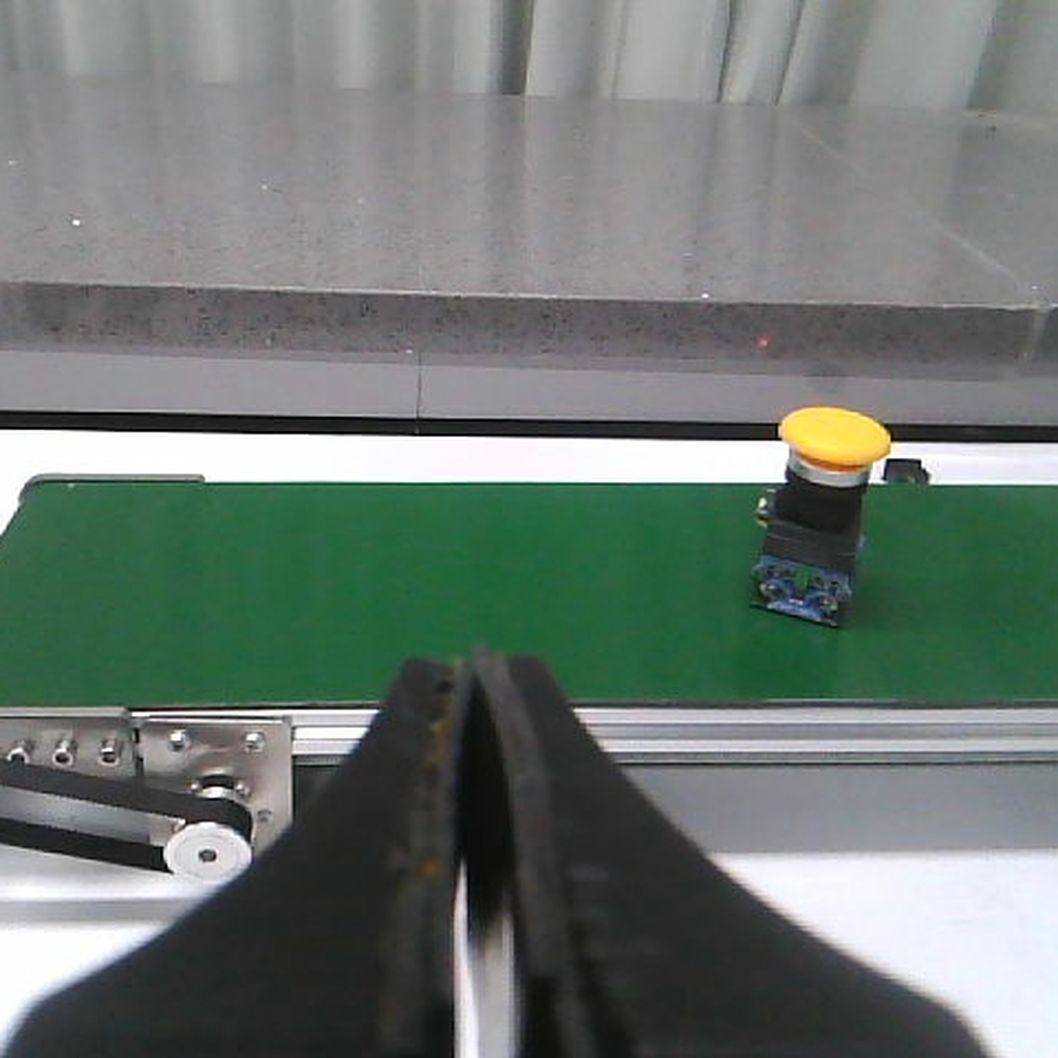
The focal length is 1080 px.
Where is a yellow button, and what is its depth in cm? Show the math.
Pixel: (843, 439)
Edge pixels: (782, 431), (889, 444)
Size in the image = sqrt((889 - 782)^2 + (444 - 431)^2) = 108 px
True size: about 3.8 cm
Depth = focal length * true size / size in the image = 1080 * 3.8 / 108 = 38.0 cm
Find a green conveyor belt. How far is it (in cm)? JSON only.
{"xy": [170, 594], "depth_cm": 41.1}
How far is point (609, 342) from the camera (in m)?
0.649
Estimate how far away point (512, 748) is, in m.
0.096
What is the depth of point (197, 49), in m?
1.166
